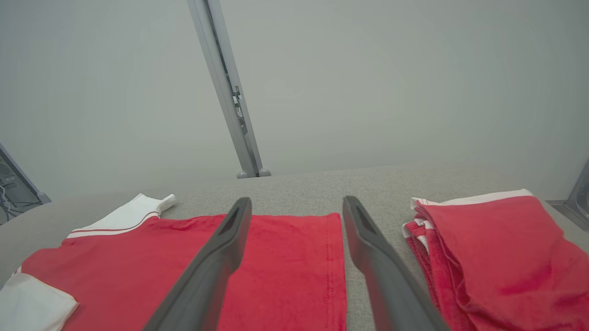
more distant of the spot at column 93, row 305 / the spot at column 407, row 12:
the spot at column 407, row 12
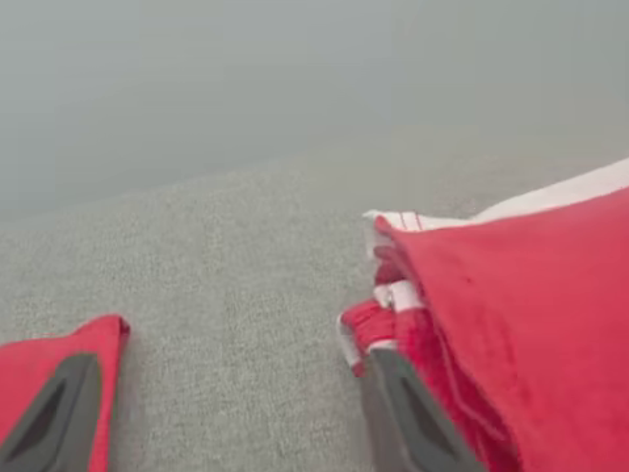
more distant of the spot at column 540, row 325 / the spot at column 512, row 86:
the spot at column 512, row 86
